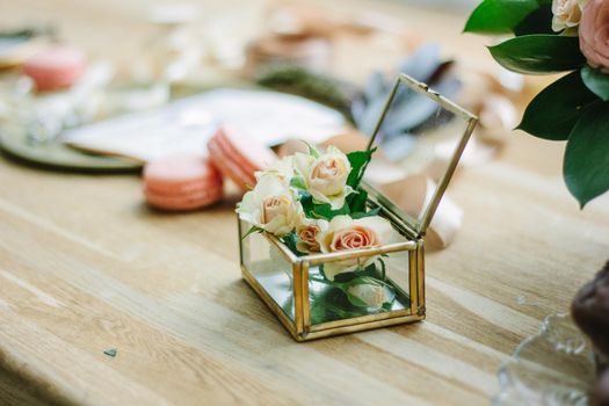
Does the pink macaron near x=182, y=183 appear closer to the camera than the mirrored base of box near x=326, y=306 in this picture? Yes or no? No
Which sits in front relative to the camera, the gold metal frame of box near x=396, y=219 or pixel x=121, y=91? gold metal frame of box near x=396, y=219
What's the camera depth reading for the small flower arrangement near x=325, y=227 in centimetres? 60.7
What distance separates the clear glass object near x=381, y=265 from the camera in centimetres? 61.8
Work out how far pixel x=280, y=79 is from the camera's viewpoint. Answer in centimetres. 94.3
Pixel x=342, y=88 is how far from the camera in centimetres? 91.8
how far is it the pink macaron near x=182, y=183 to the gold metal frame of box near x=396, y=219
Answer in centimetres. 16.8
